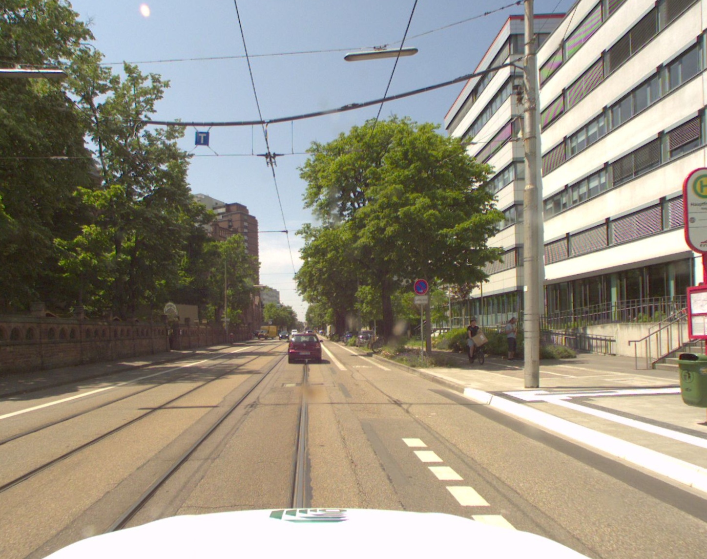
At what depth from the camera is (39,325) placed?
1821cm

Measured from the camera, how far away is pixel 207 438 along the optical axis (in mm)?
6497

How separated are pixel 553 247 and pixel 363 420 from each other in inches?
1187

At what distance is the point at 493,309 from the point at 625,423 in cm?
3388

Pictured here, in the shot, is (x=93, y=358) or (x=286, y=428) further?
(x=93, y=358)

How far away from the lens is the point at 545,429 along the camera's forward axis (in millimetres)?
7536

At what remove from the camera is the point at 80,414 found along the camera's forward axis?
8.58 m

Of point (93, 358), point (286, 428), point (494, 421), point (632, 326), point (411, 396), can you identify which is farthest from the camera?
point (93, 358)

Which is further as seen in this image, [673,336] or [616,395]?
[673,336]

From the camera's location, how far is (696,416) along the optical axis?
749 centimetres

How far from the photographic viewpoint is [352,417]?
814 cm

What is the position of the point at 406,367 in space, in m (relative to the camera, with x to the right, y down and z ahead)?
(2.01, 3.52, 19.15)

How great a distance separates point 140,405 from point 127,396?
1755 mm

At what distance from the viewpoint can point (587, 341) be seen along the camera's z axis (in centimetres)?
2265

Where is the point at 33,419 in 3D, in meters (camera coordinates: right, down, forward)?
(-5.91, 2.52, 7.90)

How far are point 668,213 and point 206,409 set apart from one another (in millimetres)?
23955

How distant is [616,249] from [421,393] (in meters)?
20.9

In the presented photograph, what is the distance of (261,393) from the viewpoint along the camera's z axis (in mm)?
11360

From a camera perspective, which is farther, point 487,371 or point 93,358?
point 93,358

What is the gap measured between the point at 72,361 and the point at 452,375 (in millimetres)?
17233

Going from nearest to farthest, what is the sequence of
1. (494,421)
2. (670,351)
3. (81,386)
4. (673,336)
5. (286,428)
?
(286,428)
(494,421)
(81,386)
(670,351)
(673,336)

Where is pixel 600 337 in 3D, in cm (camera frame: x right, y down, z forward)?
(1051, 259, 2176)

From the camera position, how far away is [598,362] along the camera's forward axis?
17506mm
